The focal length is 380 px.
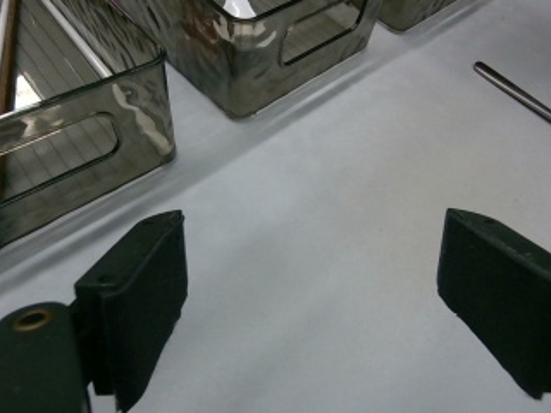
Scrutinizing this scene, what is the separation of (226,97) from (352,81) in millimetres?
109

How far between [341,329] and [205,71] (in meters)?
0.182

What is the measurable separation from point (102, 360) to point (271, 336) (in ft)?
0.432

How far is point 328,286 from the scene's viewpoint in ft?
0.681

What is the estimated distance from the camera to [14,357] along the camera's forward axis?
56 mm

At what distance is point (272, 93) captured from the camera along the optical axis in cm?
26.2

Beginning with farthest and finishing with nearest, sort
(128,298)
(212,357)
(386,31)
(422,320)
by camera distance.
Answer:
1. (386,31)
2. (422,320)
3. (212,357)
4. (128,298)

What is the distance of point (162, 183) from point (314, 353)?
132mm

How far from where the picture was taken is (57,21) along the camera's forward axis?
0.290m

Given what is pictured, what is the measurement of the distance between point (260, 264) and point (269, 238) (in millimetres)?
17

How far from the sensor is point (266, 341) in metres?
0.189

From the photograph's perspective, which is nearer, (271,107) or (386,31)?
(271,107)

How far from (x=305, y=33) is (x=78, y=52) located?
17.8 centimetres

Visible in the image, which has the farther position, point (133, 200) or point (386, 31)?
point (386, 31)

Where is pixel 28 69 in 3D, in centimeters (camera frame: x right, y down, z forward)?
(-17.2, -9.5, 26.2)

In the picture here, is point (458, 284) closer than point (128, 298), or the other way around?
point (128, 298)

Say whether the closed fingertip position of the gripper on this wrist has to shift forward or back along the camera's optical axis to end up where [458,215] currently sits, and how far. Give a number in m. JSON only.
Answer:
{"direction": "back", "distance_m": 0.023}

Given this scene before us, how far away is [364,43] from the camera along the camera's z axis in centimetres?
30.8

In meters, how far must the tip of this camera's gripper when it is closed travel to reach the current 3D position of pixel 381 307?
0.113

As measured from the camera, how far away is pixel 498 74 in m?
0.316

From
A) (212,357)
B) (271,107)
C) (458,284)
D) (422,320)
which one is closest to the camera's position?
(458,284)

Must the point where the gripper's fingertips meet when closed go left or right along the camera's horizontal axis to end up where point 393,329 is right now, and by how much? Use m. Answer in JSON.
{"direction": "right", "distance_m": 0.051}

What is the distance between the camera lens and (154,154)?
21.9cm

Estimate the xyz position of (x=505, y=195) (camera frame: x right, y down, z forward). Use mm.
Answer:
(160, -8, 254)

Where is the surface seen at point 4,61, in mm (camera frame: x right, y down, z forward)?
(-186, -100, 259)

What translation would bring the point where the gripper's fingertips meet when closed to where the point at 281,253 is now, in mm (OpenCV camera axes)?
(-9, 20, 101)

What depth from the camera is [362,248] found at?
22.2 cm
